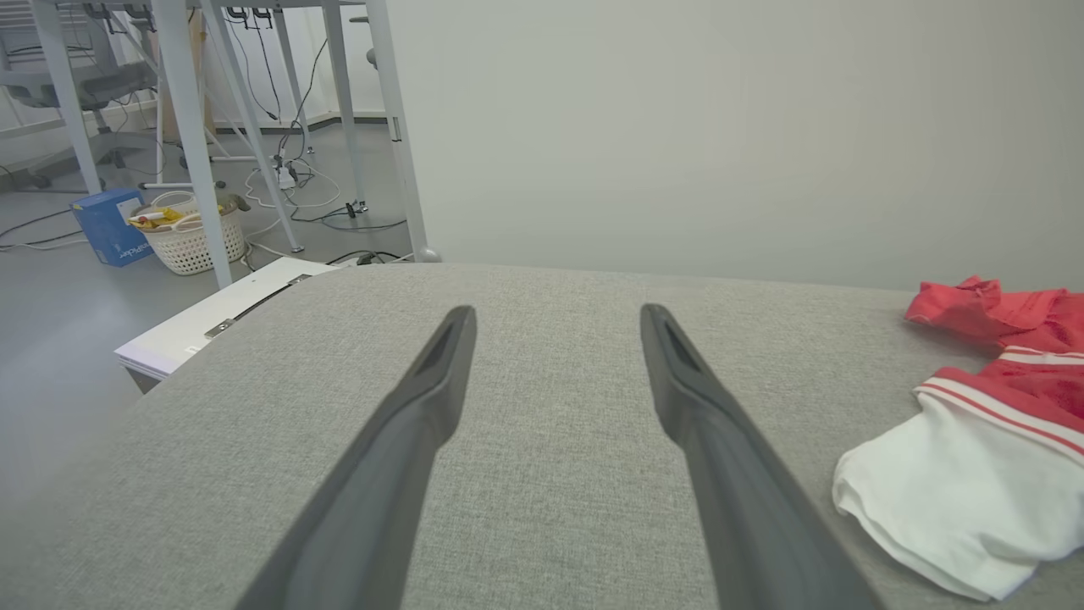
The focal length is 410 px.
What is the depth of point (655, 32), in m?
0.472
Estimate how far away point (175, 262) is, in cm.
111.3
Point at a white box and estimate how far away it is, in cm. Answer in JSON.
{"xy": [212, 318], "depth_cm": 66.9}
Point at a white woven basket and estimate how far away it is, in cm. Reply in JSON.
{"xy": [191, 245], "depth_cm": 109.7}
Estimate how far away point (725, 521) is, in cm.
6.1
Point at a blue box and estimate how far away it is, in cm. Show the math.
Position in the image: (108, 224)
Endpoints: (104, 192), (125, 265)
Size in the image = √((125 − 104)² + (265 − 192)²) = 76 px
True size ≈ 21.9 cm
Depth = focal length × true size ÷ size in the image = 410 × 21.9 ÷ 76 = 118.1 cm
